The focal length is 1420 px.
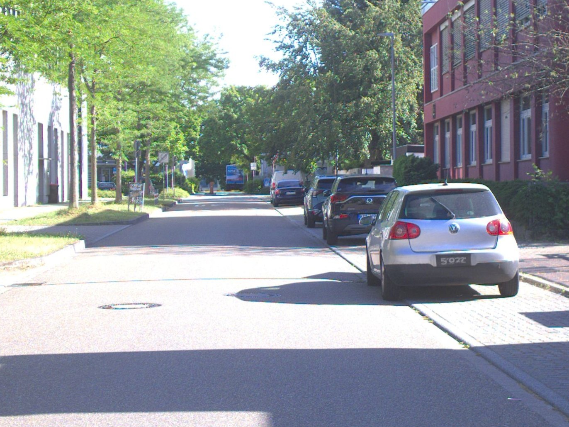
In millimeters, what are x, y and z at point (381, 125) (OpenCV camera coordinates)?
(4914, -4396, 71994)

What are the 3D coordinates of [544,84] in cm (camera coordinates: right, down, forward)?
(695, -343, 3806)

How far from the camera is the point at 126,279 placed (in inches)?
858

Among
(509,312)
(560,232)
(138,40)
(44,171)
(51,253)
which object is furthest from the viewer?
(44,171)

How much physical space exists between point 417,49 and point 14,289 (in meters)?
52.9

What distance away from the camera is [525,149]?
41552 millimetres

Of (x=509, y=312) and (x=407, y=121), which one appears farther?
(x=407, y=121)

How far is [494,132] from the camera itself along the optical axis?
4742 centimetres

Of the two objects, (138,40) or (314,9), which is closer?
(138,40)

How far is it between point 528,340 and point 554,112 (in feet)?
84.1

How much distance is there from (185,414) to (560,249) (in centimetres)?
1907

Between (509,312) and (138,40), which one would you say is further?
(138,40)

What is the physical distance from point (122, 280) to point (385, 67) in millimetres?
51206

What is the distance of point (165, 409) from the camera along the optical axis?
31.2 feet

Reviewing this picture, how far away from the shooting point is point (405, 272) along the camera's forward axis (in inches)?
702

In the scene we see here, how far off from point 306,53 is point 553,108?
37907 mm

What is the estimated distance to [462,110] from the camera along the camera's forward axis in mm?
52431

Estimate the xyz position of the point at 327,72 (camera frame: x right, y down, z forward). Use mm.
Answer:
(2307, -7458, 75904)

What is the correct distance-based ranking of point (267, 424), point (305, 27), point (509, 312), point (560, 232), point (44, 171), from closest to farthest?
point (267, 424) → point (509, 312) → point (560, 232) → point (44, 171) → point (305, 27)

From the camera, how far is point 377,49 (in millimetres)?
75216

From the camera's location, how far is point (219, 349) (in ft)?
42.1

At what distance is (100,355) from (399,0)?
63.4 meters

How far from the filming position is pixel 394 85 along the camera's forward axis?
71055mm
